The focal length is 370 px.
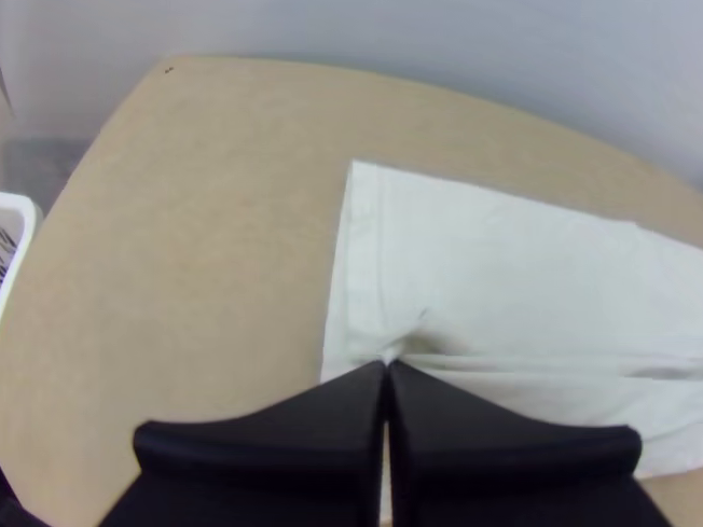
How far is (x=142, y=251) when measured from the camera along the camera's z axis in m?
0.231

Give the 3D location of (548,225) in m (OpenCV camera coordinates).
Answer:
(0.158, -0.032, 0.270)

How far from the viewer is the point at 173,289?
22.0 centimetres

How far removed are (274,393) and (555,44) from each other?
1.331 ft

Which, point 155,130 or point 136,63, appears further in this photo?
point 136,63

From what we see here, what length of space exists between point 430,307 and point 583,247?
0.152 metres

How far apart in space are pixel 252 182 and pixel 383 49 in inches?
8.14

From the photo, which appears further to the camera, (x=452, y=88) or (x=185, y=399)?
(x=452, y=88)

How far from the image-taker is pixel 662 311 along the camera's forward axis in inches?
9.12

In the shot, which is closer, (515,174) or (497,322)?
(497,322)

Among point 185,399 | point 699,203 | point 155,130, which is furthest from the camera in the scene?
point 699,203

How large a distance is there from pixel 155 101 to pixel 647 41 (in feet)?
1.701

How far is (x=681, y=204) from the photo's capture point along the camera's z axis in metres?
0.323

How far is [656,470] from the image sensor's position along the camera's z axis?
6.71 inches

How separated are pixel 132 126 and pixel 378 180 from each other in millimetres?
239

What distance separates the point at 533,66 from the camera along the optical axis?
32.4 cm

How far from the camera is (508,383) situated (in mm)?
201

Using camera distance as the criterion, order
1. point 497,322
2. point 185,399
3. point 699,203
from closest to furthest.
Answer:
point 185,399 < point 497,322 < point 699,203

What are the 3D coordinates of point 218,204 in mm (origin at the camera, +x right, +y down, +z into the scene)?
(-96, -43, 254)

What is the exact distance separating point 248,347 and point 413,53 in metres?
0.323

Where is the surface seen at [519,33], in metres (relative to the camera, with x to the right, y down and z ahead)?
(0.163, -0.235, 0.296)

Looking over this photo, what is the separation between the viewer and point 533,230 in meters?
0.267

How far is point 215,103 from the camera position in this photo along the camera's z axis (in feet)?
1.012
